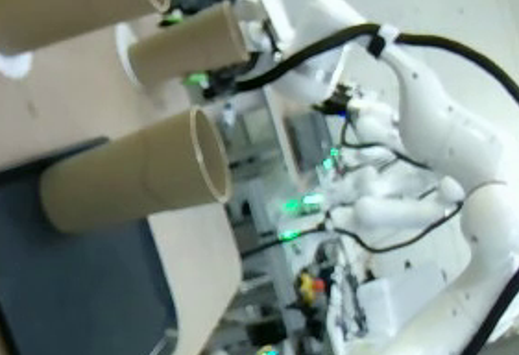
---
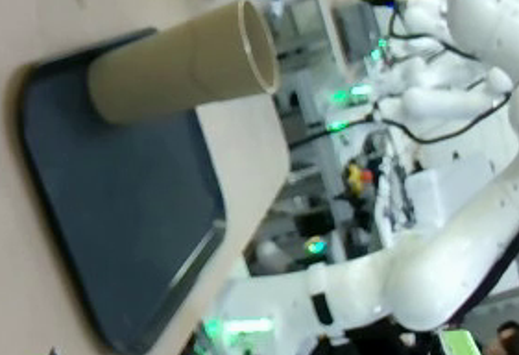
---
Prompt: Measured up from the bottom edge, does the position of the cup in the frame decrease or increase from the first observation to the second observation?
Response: increase

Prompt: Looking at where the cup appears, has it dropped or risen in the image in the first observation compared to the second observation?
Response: dropped

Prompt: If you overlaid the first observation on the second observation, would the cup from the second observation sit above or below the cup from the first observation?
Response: above

